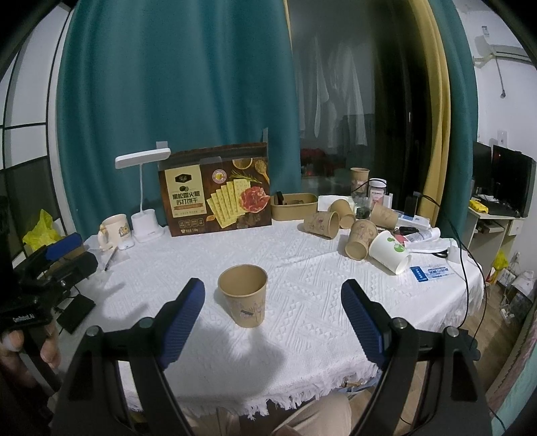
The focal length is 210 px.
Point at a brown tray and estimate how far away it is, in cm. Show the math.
Pixel: (282, 212)
Edge pixels: (271, 208), (317, 205)
Span in the image = √((317 − 271)² + (208 − 205)²) = 46 px
Real span ≈ 15.2 cm
Depth = focal length × real span ÷ span in the image = 210 × 15.2 ÷ 46 = 69.4 cm
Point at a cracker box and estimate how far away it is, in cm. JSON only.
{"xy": [217, 188], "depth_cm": 58.3}
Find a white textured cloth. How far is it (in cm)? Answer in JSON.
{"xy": [304, 347], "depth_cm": 26.4}
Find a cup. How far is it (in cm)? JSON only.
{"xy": [243, 283], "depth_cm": 32.6}
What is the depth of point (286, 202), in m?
0.754
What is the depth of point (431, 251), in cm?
41.9
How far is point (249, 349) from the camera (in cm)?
26.5
